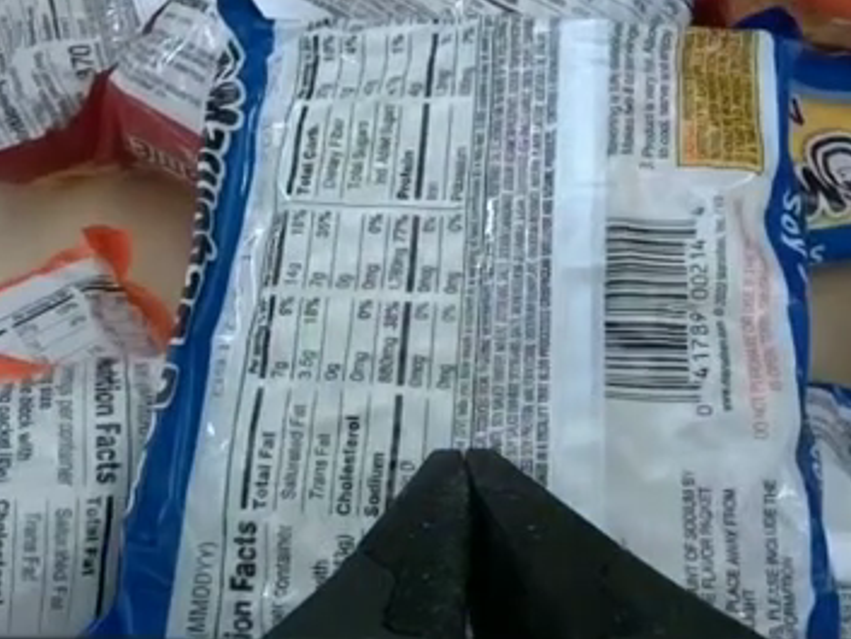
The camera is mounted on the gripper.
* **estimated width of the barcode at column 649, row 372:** 0.5 inches
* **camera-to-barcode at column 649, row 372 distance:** 4.9 inches
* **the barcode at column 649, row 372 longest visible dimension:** 1.2 inches
